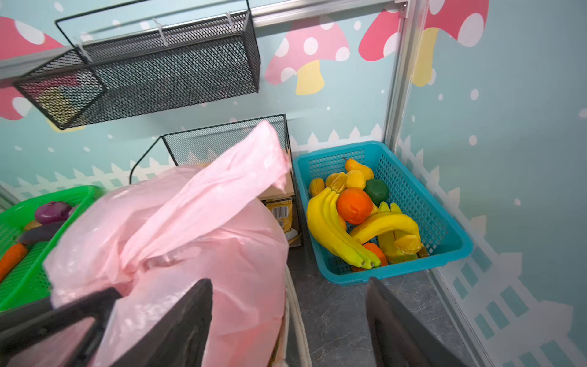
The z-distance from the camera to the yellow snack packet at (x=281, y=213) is 44.5cm.
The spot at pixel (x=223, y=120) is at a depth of 55.1cm.
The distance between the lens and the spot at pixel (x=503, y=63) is 26.6cm.
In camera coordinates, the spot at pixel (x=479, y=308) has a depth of 35.5cm.
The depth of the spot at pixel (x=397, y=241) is 36.4cm.
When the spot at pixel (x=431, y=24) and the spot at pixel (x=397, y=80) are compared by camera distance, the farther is the spot at pixel (x=397, y=80).
